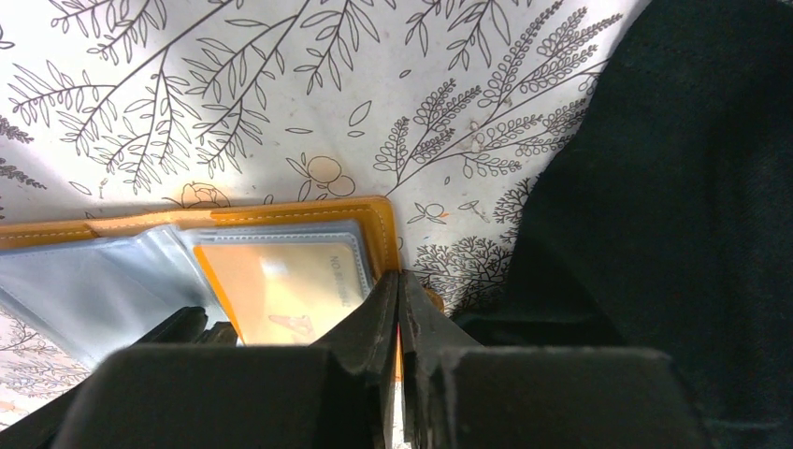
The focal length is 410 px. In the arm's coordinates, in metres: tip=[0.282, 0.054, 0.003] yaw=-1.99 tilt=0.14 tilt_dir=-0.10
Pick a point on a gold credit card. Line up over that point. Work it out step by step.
Gold credit card: at (284, 284)
Spot straight below the gripper: (398, 272)
Gap right in the image ≈ -0.039 m
Gap up in the image ≈ 0.006 m, after correcting for the viewing angle (in raw pixels, the point is below the landing spot)
Image right, in the arm's axes = (cos(yaw), sin(yaw)) = (cos(-1.99), sin(-1.99)) = (-0.407, -0.913)
Image up, in the arm's axes = (-sin(yaw), cos(yaw)) = (0.913, -0.407)
Move = gap right × image right + gap up × image up = -0.039 × (-0.407, -0.913) + 0.006 × (0.913, -0.407) = (0.021, 0.033) m
New position = tip + move = (0.282, 0.054) + (0.021, 0.033) = (0.303, 0.087) m
Distance to move = √(0.021² + 0.033²) = 0.039 m
Lined up before moving (within 0.02 m)? 0.039 ≥ 0.02, so no
